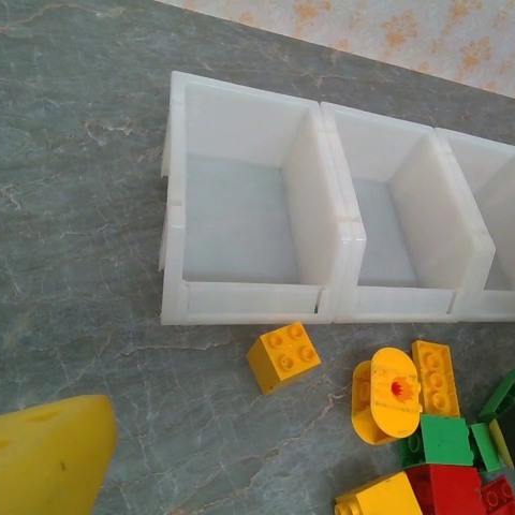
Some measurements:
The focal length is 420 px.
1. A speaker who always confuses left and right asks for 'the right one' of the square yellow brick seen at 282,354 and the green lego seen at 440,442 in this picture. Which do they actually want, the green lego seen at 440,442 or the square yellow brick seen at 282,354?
the square yellow brick
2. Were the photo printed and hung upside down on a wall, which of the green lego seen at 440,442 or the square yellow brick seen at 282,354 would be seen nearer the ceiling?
the green lego
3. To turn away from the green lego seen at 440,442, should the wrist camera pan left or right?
left
